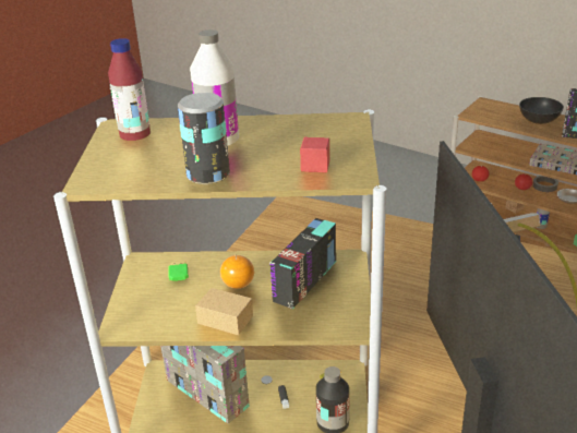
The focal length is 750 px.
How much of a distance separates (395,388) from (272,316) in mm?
398

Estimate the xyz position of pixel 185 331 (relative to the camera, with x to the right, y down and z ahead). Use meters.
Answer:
(-0.175, 0.195, 1.279)

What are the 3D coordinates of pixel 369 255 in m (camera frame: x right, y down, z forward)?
(0.155, 0.076, 1.463)

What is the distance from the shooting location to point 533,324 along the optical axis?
103.3 cm

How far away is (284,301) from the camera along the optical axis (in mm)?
1319

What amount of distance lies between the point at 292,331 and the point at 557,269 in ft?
2.93

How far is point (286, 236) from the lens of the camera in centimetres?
204.8

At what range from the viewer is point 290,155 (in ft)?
3.89

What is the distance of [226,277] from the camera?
134.6 centimetres

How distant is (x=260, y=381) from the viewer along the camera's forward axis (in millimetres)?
1574

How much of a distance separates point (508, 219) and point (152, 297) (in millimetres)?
688

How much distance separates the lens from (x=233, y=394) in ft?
4.78

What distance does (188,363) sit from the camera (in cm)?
148.3

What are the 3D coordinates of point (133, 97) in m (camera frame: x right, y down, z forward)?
(-0.251, -0.192, 1.216)

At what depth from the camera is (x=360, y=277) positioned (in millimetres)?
1388
